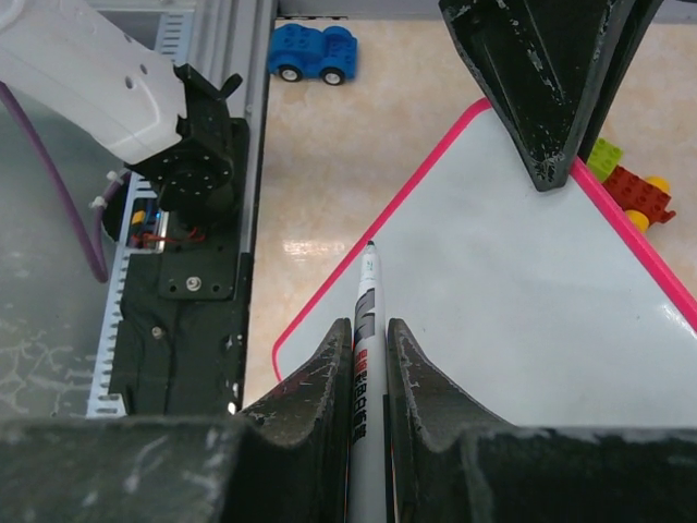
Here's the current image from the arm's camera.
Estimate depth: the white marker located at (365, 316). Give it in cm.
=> 14.6 cm
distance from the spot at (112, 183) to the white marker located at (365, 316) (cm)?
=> 43.5 cm
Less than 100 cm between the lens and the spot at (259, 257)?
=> yes
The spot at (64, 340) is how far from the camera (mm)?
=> 445 mm
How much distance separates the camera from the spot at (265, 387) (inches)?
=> 16.8 in
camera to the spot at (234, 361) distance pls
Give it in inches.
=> 17.1 in
